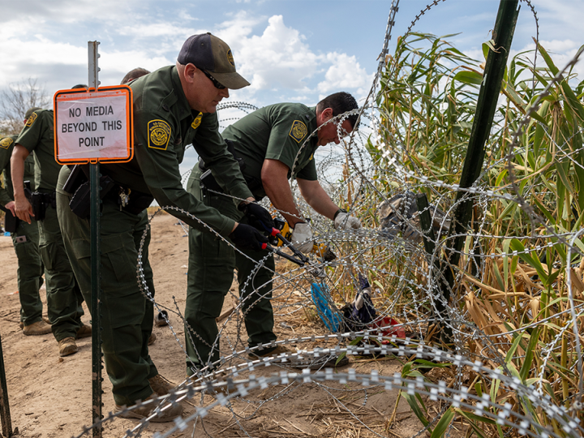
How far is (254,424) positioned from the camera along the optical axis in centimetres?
210

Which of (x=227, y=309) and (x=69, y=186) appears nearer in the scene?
(x=69, y=186)

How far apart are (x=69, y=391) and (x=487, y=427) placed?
2.32 metres

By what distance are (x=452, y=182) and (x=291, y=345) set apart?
1.67m

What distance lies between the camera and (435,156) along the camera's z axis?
2918 mm

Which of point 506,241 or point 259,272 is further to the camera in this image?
point 259,272

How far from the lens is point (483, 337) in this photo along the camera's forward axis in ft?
4.56

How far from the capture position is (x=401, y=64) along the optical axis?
3.00m

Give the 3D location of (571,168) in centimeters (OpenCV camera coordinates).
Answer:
(132, -24, 195)

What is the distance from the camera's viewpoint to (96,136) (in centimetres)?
178

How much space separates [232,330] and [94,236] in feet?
6.87

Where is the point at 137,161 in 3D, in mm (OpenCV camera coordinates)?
(-749, -281, 2013)

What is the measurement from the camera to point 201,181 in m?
2.78

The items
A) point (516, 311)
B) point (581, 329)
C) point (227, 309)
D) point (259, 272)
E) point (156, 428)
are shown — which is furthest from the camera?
point (227, 309)

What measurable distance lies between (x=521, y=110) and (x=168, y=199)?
165 centimetres

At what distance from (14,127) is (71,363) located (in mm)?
20776

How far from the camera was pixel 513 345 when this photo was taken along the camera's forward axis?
1404 millimetres

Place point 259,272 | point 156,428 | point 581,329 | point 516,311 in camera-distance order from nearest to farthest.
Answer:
point 581,329, point 516,311, point 156,428, point 259,272

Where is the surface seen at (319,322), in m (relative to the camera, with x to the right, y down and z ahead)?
(0.25, 0.92, 3.67)

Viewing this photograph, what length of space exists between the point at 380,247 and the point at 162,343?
77.3 inches

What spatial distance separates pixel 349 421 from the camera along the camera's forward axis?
2.05 m

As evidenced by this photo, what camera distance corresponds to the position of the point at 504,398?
60.0 inches

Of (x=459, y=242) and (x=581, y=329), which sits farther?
(x=459, y=242)
